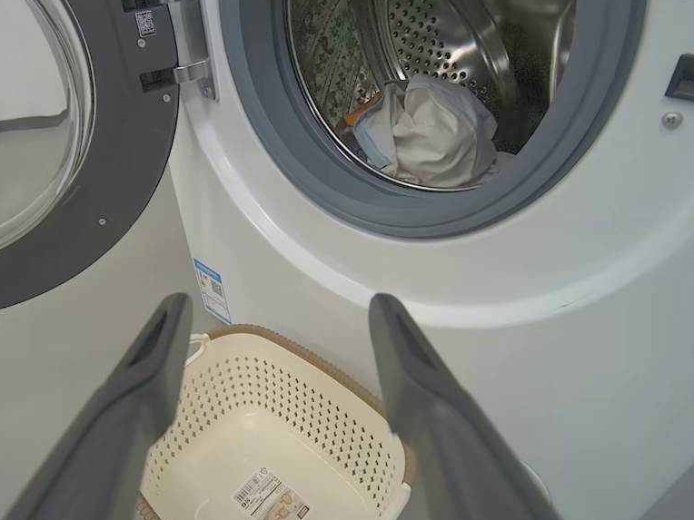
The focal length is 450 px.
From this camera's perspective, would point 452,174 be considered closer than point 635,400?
No

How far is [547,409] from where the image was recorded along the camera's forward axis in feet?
1.188

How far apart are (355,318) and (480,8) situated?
0.399 m

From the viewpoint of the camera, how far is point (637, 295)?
0.919 ft

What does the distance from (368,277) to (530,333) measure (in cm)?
15.5

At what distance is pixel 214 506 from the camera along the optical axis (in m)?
0.478

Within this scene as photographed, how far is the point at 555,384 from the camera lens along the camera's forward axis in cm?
34.6

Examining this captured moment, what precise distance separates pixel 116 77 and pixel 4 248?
0.650 feet

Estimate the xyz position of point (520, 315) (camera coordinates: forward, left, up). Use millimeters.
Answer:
(344, -120, -38)

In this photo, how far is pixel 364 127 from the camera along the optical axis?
0.490 metres

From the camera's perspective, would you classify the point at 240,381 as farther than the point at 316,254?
Yes

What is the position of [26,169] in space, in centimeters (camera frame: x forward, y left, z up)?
(35.8, 29.1, 8.2)

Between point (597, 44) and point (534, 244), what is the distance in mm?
130

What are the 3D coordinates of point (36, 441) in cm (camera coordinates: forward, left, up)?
(51.5, 39.1, -23.5)

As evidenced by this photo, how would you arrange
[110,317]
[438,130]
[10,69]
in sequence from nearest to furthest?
[10,69] → [438,130] → [110,317]

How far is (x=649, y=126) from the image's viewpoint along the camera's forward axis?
24.9cm

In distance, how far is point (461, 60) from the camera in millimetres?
575

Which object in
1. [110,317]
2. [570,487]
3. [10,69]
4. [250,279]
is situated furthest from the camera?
[110,317]

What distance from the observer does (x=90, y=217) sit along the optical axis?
418mm

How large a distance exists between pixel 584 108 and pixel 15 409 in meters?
0.711

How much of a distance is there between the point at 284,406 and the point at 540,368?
1.034 feet

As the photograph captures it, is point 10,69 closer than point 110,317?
Yes

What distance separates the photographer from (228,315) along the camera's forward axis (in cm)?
65.3
